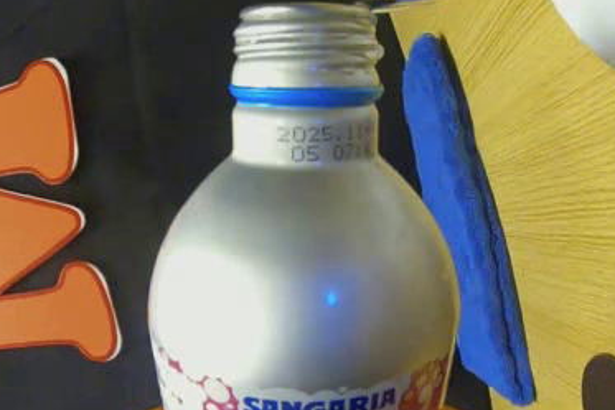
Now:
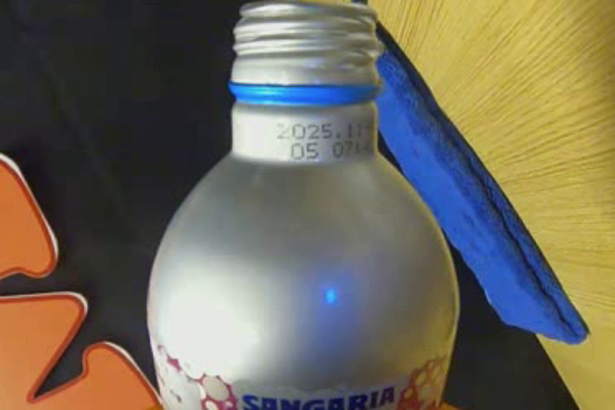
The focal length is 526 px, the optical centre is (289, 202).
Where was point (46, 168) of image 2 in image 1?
[93, 84]
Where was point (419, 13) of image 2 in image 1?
[488, 52]
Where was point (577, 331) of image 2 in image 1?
[526, 395]
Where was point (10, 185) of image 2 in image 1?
[54, 89]
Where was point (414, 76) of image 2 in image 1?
[463, 108]
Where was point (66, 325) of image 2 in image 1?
[58, 235]
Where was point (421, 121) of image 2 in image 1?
[454, 153]
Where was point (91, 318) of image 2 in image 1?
[83, 236]
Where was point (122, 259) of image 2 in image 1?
[134, 190]
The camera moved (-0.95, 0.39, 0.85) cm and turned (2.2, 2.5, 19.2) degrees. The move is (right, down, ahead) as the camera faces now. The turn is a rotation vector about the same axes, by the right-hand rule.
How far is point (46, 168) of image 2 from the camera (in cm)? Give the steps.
In image 1: (93, 84)
Lens distortion: too large to triangulate
Depth by eye ~ 51.6 cm
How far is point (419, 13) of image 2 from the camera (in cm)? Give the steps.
In image 1: (488, 52)
Lens distortion: too large to triangulate
Depth by eye ~ 33.3 cm
